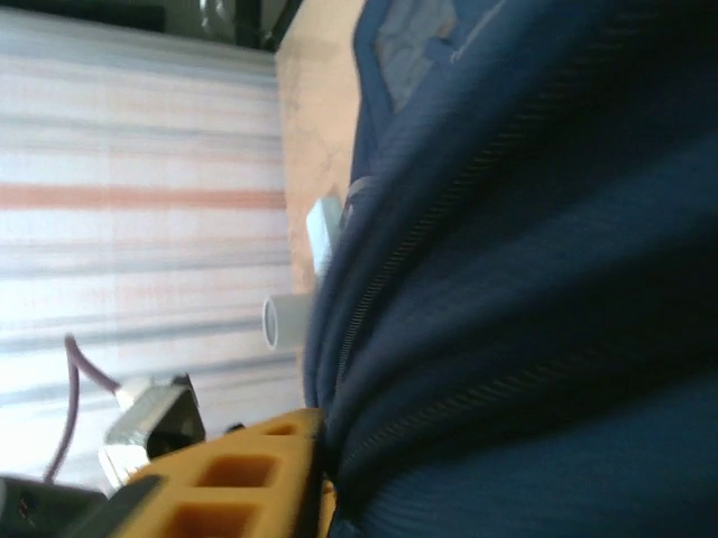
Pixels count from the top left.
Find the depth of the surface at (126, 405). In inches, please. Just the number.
9.0
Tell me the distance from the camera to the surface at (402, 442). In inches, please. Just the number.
2.7
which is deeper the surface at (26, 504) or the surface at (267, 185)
surface at (267, 185)
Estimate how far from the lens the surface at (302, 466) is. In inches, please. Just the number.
2.6
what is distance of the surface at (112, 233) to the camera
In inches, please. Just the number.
27.6
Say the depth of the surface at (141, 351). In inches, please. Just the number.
28.0
